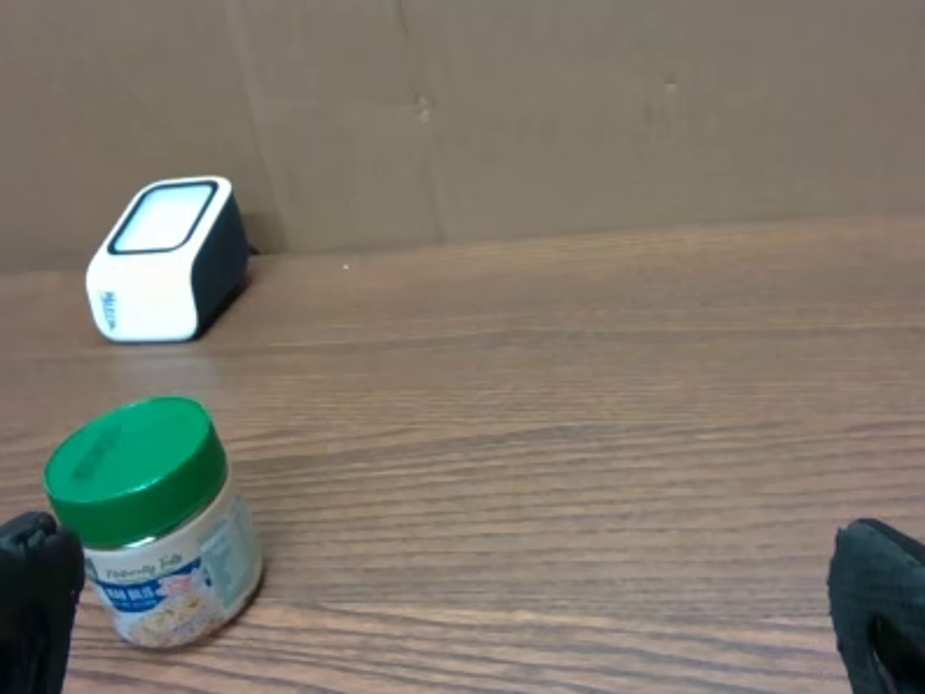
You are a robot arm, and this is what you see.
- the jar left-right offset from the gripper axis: left 4.8 in
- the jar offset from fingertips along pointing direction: 5.8 in
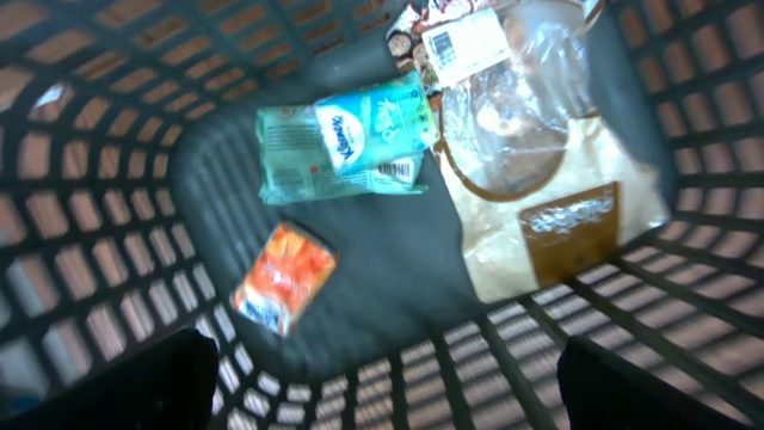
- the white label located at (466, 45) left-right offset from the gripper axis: right 2.2 in
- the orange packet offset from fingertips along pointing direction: 6.8 in
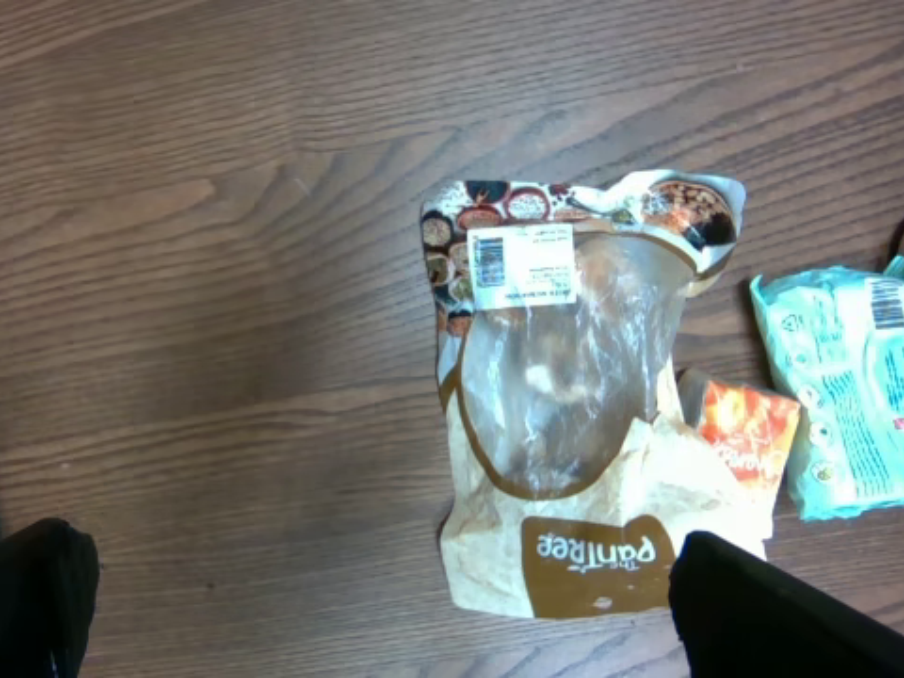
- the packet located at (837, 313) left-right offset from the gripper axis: right 8.9 in
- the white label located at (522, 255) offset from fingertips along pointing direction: 8.0 in
